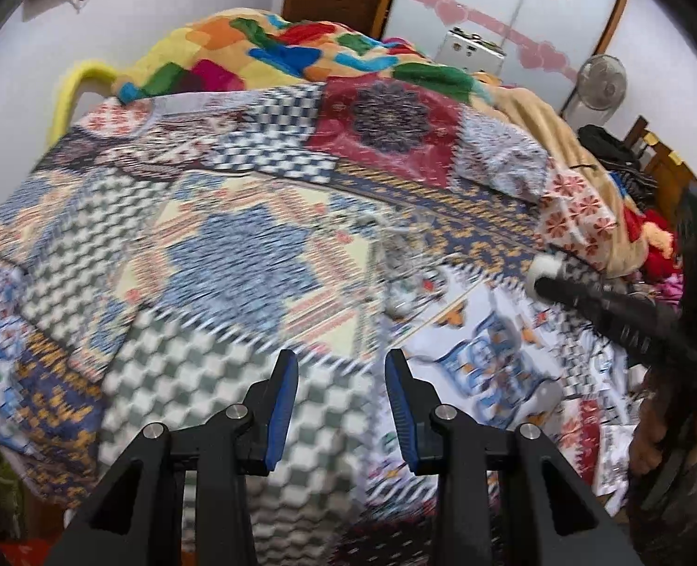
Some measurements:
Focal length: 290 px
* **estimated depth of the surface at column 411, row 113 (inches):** 14.1
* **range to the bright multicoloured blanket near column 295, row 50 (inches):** 18.7
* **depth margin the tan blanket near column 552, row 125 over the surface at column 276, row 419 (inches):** 13.5
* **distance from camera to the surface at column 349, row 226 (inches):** 10.6
